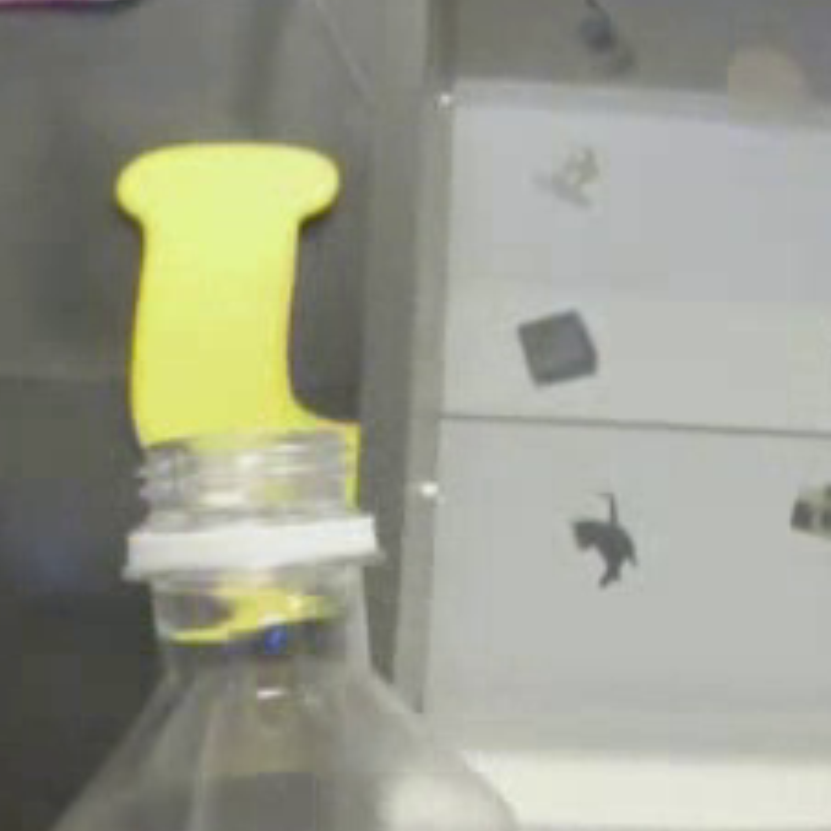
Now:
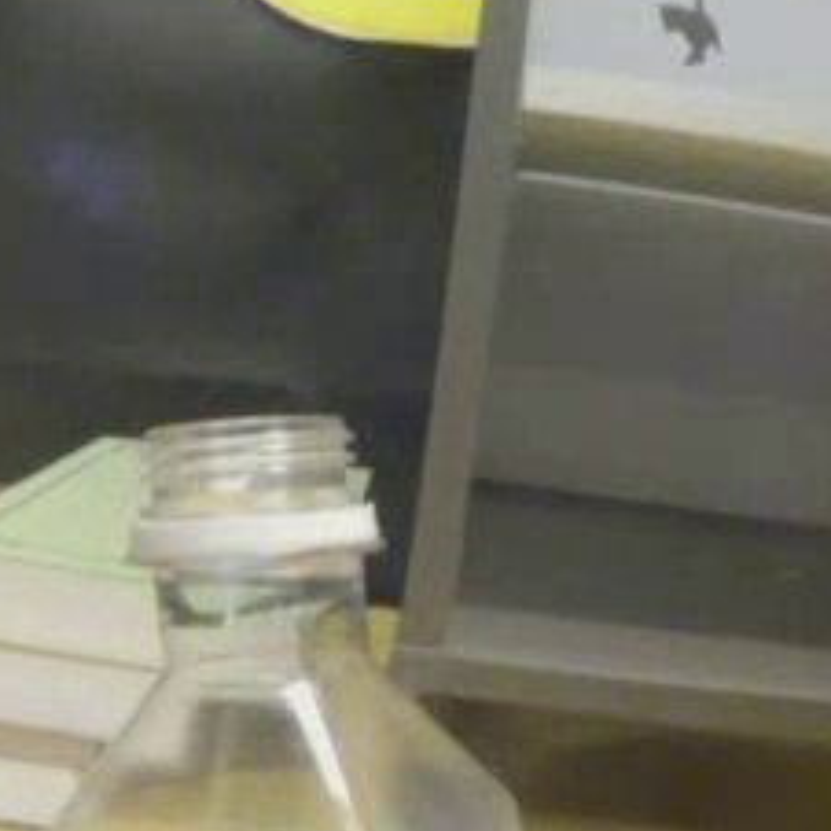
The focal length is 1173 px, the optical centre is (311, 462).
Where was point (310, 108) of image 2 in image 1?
hidden
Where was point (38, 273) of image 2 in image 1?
out of view
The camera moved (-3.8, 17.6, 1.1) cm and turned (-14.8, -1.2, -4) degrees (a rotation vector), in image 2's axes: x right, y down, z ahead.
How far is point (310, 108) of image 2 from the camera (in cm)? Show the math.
Match in image 1: hidden, so can't triangulate
Estimated depth ≈ 82.0 cm
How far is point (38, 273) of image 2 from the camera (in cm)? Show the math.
Match in image 1: out of view, so can't triangulate
Estimated depth ≈ 87.5 cm
